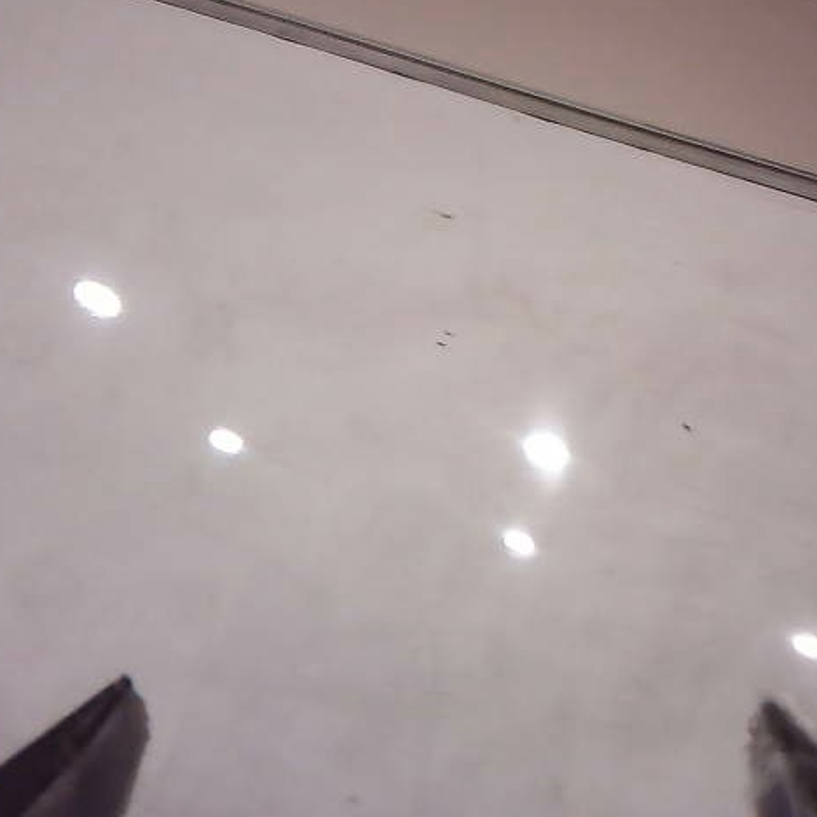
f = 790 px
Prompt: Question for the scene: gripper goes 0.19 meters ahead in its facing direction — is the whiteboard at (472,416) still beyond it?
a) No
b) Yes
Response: b

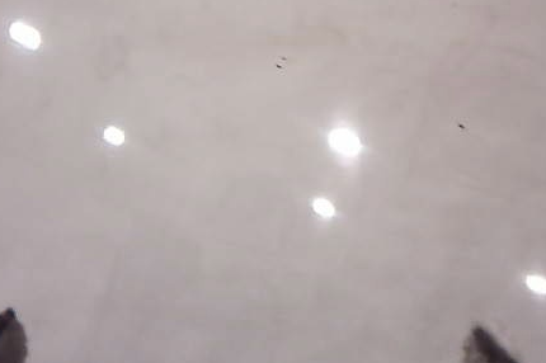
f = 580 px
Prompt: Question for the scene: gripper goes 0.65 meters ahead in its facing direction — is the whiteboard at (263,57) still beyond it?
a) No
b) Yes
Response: a

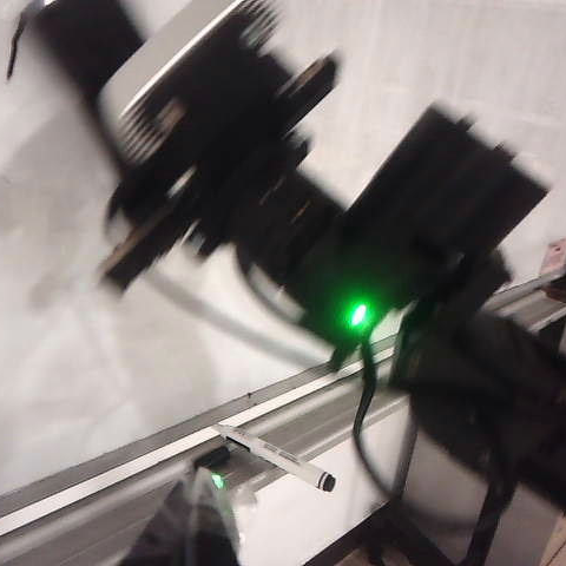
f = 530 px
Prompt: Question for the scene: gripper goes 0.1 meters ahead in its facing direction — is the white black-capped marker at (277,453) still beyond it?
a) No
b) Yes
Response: b

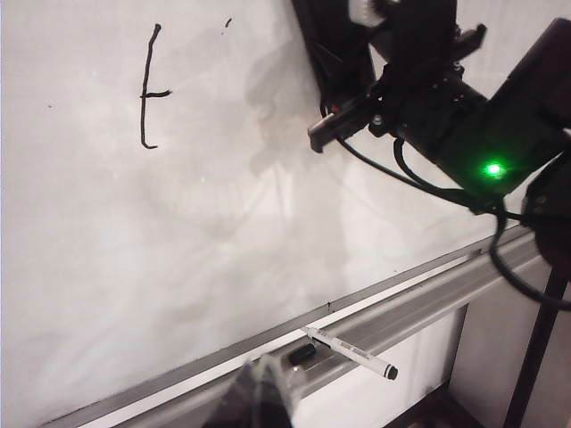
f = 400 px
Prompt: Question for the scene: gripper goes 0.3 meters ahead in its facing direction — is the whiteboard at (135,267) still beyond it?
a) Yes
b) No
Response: b

